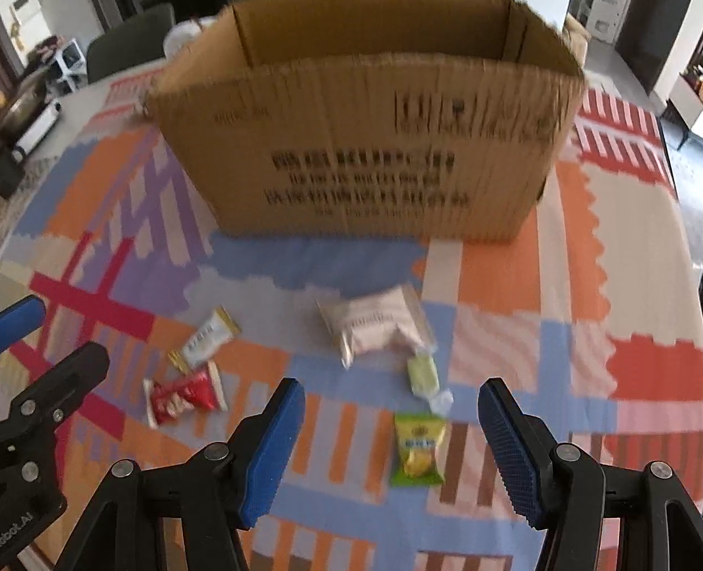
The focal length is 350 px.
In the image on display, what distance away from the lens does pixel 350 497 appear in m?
0.181

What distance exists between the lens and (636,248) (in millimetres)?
229

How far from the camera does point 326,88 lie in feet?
0.457

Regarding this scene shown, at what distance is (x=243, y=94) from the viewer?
0.470ft

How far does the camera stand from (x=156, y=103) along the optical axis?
14.6cm

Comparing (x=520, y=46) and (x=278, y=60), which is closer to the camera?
(x=520, y=46)

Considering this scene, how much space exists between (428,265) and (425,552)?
19.7cm

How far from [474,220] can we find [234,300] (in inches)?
7.23

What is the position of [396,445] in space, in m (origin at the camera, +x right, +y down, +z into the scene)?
(0.025, 0.097, 0.193)

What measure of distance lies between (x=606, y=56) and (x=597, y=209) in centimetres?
303.7

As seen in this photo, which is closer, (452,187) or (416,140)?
(416,140)

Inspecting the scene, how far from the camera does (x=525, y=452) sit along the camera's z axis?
0.227ft

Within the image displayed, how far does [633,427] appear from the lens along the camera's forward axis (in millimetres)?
167

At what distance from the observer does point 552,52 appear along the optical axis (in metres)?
0.143

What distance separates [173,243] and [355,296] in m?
0.180

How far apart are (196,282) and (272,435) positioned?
21.3cm

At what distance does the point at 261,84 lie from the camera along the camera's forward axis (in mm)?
138

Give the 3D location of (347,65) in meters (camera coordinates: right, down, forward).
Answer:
(-0.005, -0.094, 0.127)

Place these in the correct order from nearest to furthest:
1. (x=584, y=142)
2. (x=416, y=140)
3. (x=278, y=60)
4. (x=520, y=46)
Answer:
(x=416, y=140) < (x=520, y=46) < (x=278, y=60) < (x=584, y=142)

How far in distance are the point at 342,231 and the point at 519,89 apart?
0.160m

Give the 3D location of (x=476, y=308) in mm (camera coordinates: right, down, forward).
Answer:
(86, 16, 226)

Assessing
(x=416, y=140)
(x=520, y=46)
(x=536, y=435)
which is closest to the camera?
(x=536, y=435)

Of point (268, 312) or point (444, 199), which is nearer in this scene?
point (444, 199)
